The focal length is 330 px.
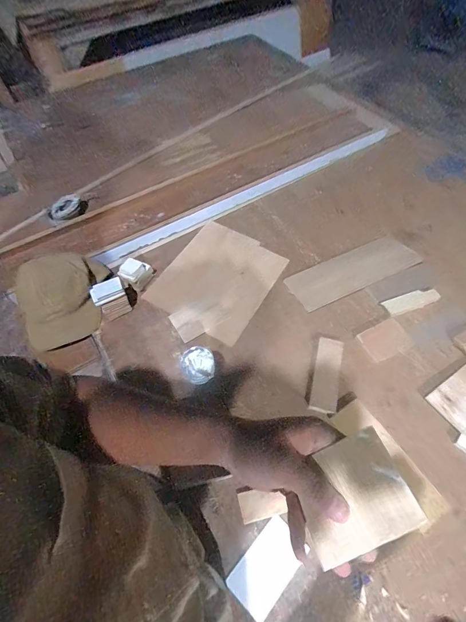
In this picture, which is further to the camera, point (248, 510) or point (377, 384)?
point (377, 384)

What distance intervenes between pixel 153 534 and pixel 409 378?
1.879ft

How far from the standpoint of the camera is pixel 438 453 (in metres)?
0.60

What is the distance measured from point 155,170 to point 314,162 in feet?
1.63

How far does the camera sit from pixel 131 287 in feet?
2.61

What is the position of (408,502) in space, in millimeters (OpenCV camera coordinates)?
(125, 136, 234)

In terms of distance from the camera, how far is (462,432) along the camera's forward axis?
607 mm

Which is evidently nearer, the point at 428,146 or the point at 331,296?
the point at 331,296

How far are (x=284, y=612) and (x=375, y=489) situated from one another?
0.41m

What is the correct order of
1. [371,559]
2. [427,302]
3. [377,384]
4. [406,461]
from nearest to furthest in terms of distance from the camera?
1. [371,559]
2. [406,461]
3. [377,384]
4. [427,302]

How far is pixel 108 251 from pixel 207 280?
0.863ft

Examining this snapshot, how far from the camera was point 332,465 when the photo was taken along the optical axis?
271 mm

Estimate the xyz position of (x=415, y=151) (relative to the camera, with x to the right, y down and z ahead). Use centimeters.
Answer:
(58.3, -50.8, 104.9)

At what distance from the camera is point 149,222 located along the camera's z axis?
91.8 cm

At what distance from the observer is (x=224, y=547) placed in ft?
1.78

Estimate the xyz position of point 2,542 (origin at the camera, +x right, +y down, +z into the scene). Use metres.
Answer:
(-0.138, 0.139, 0.198)

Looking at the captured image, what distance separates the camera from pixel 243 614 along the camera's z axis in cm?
50.2

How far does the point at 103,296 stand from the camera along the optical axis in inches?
27.94

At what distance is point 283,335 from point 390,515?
50.9cm

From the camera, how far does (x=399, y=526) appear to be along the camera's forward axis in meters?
0.23

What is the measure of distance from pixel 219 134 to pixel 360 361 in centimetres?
81.7

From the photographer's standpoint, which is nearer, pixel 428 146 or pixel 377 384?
pixel 377 384

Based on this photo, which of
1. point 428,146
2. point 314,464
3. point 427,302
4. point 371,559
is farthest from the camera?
point 428,146
